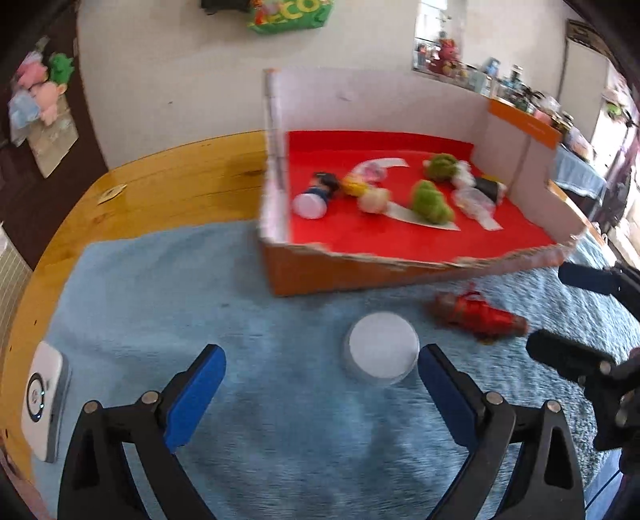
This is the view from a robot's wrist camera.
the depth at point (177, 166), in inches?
11.2 inches.
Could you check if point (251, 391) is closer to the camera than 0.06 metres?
No.
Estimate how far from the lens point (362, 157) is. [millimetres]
259 millimetres.
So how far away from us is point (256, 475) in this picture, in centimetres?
8.2 centimetres.
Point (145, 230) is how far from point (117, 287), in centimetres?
7.6 centimetres.
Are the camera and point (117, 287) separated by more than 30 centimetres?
No.
